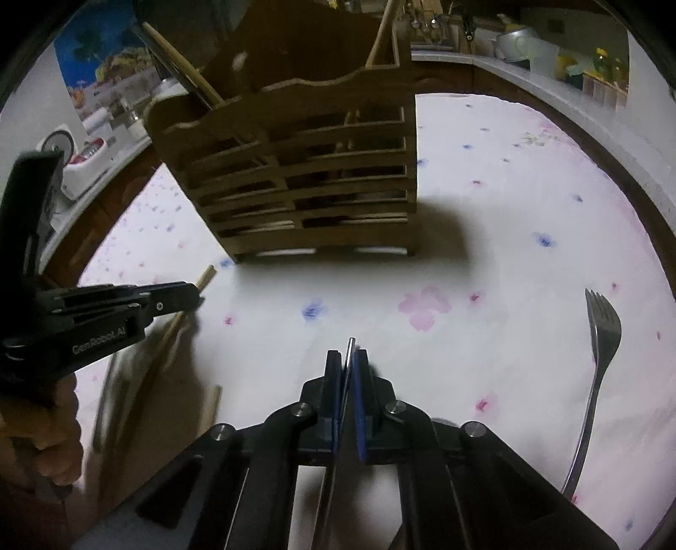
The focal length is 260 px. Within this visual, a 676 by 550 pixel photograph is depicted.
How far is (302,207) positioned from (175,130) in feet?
0.298

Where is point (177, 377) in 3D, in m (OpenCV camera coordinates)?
(-0.112, 0.059, 0.143)

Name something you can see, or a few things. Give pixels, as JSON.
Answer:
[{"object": "thin metal chopstick", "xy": [350, 345]}]

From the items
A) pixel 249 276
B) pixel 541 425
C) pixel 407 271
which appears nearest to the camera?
pixel 541 425

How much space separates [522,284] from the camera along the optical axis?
134 mm

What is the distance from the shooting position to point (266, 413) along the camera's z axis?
123 millimetres

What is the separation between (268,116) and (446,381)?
0.153 m

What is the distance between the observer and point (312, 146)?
0.113 meters

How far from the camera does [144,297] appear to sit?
12.2 cm

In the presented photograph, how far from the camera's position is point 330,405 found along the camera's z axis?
77 millimetres

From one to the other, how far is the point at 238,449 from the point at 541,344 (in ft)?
0.491

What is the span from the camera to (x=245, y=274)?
18.3 centimetres

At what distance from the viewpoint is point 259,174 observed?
0.128m

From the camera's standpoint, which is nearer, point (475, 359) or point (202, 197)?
point (475, 359)

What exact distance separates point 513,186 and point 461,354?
0.563 ft

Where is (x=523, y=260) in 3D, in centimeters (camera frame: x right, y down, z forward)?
(12.0, -2.0, 14.3)

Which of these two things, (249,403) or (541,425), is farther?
(249,403)

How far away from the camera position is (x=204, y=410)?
0.128 meters
